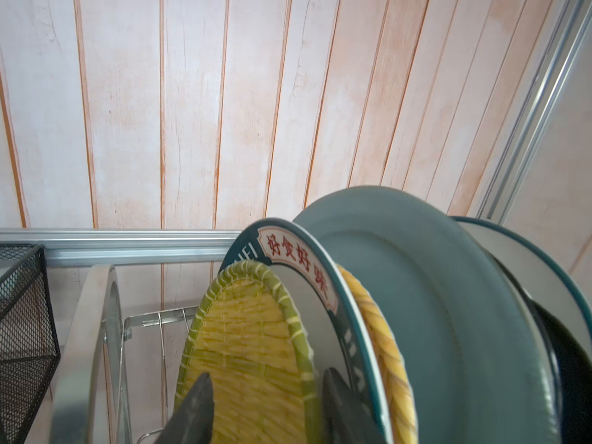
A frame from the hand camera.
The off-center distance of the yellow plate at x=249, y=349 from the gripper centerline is 1.0 centimetres to the left.
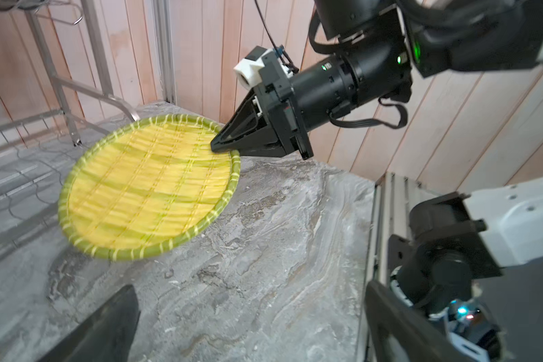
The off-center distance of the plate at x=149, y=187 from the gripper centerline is 10.2 centimetres to the left.
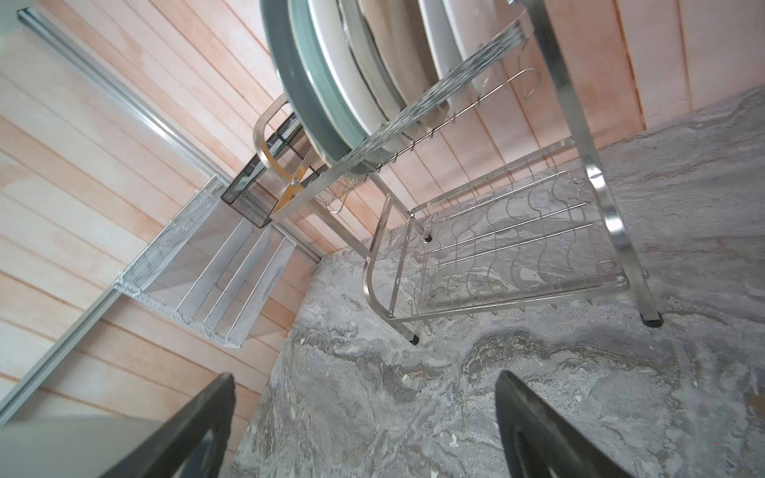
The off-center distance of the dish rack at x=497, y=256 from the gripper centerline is 22.8 centimetres to the right.
